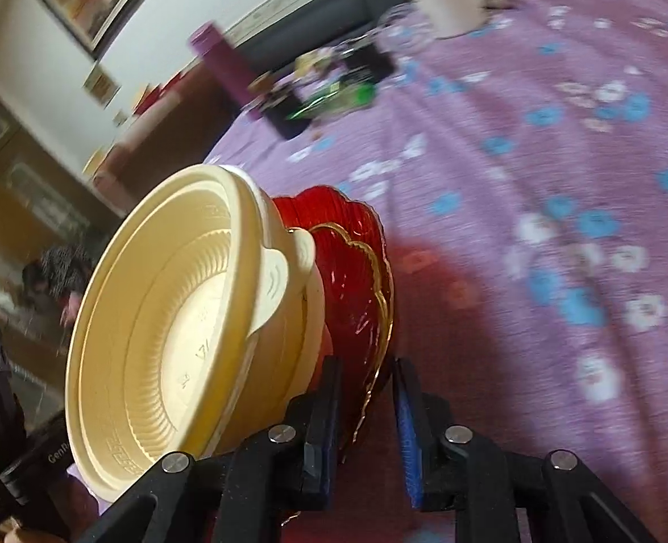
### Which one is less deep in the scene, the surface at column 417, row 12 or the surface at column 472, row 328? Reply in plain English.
It's the surface at column 472, row 328.

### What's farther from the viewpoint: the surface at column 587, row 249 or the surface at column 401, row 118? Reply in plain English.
The surface at column 401, row 118.

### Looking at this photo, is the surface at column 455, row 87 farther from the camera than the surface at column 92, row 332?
yep

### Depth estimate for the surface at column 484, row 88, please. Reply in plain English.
I'd estimate 26.6 cm.

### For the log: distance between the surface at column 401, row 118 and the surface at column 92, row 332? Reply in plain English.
About 31.0 cm, straight-line.

